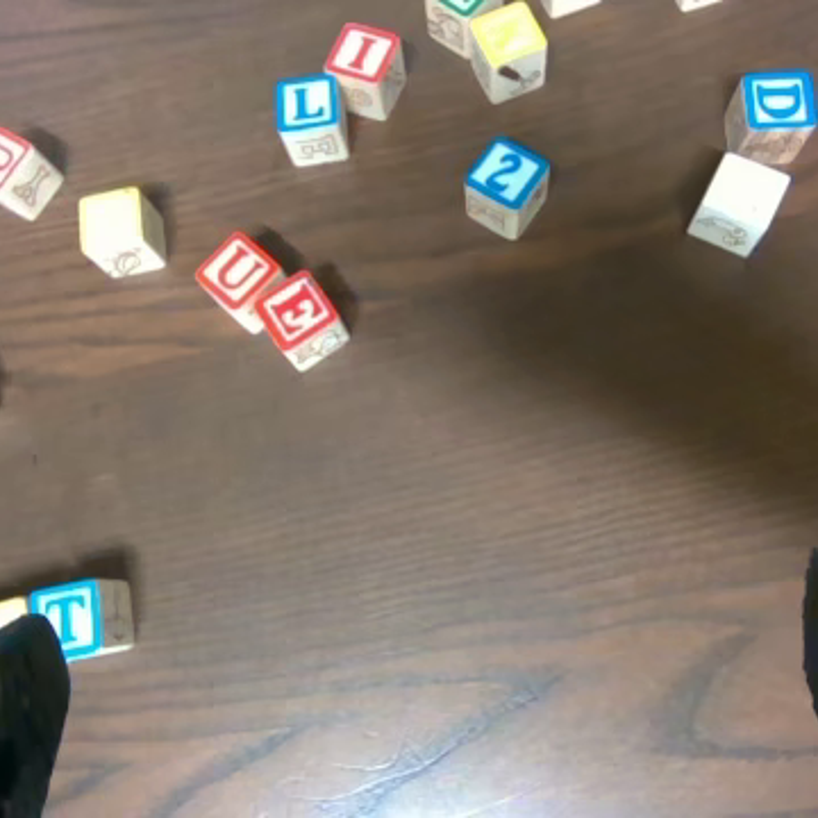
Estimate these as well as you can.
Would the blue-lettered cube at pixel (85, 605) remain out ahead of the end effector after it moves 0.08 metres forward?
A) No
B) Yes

B)

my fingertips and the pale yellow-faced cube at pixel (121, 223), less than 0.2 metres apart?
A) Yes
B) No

B)

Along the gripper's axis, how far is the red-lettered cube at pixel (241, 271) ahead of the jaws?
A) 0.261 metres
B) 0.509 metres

A)

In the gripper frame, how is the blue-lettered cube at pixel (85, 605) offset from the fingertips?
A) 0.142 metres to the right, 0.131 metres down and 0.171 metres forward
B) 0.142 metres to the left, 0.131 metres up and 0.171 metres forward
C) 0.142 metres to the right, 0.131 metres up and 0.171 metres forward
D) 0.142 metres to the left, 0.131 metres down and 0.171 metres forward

D)

